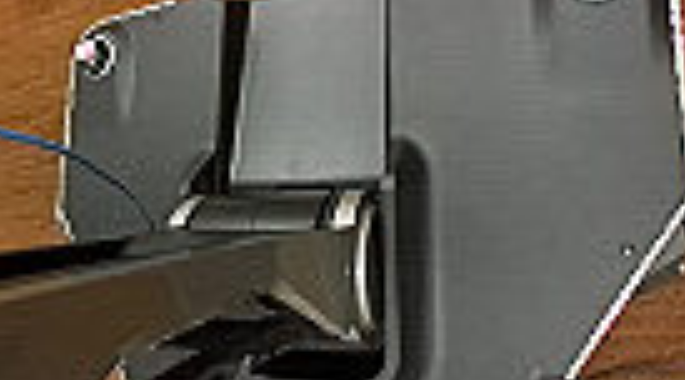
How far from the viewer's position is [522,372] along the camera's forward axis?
0.367 m

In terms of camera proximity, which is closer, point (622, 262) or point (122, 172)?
point (622, 262)

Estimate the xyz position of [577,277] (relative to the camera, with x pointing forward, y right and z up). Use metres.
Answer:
(0.369, 0.189, -0.071)

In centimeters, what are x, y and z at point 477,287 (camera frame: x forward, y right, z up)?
(38.2, 11.3, -8.2)

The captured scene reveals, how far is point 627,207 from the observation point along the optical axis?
36.5cm

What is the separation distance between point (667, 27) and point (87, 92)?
601mm

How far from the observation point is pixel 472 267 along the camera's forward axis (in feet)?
1.264

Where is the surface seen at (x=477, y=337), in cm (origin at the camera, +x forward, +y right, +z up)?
(37.6, 11.1, -12.2)

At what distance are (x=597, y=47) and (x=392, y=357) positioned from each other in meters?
0.308

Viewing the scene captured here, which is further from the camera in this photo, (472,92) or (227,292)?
(472,92)

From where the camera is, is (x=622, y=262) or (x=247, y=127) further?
(x=247, y=127)

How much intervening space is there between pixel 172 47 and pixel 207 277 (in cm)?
40.9

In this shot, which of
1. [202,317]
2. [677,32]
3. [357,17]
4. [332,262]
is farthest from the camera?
[357,17]

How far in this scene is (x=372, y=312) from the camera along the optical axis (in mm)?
334

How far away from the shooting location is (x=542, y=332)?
0.368 metres

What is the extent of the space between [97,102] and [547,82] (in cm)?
50.0

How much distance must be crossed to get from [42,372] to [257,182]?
0.370m

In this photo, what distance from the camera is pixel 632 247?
1.185 feet

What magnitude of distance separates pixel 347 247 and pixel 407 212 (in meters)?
0.094

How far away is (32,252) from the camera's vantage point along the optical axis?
0.679 ft

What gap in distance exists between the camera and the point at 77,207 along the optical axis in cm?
53.9

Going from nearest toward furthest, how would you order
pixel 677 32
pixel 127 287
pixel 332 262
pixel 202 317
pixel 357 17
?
1. pixel 127 287
2. pixel 202 317
3. pixel 332 262
4. pixel 677 32
5. pixel 357 17

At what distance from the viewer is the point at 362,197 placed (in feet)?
1.158
